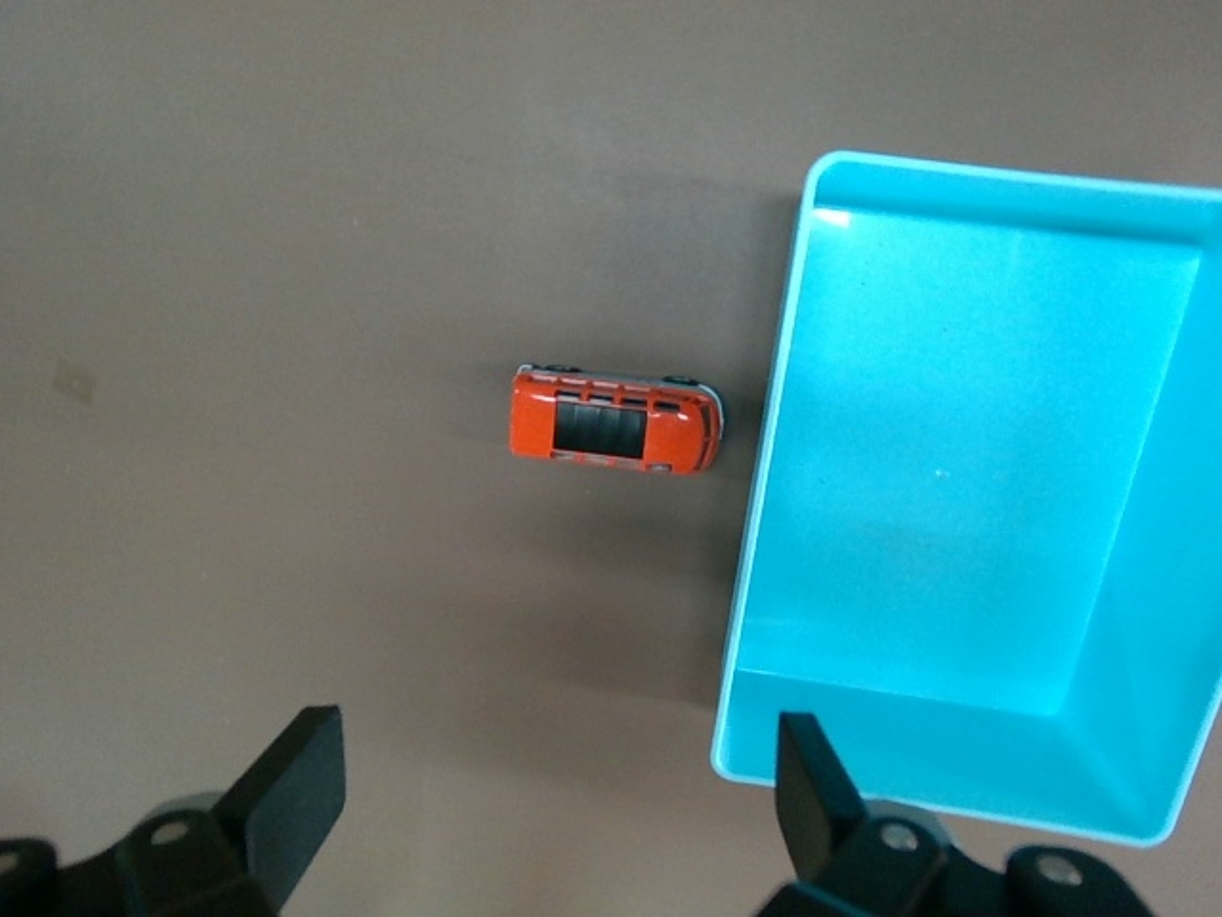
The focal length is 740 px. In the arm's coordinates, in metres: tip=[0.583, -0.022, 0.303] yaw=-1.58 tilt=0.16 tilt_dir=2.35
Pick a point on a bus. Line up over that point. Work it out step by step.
Bus: pixel (615, 423)
Where the gripper would land: (642, 466)
Offset right in the image: about -0.013 m
Offset up in the image: about 0.024 m
Image right, in the arm's axes = (cos(yaw), sin(yaw)) = (cos(-1.58), sin(-1.58)) = (-0.009, -1.000)
Image up, in the arm's axes = (-sin(yaw), cos(yaw)) = (1.000, -0.009)
Move = offset right * image right + offset up * image up = -0.013 * (-0.009, -1.000) + 0.024 * (1.000, -0.009) = (0.024, 0.013) m
Goal = tip + move = (0.583, -0.022) + (0.024, 0.013) = (0.607, -0.009) m
Length of the move = sqrt(0.024^2 + 0.013^2) = 0.027 m
Lined up before the move (within 0.02 m)? 0.027 >= 0.02, so no
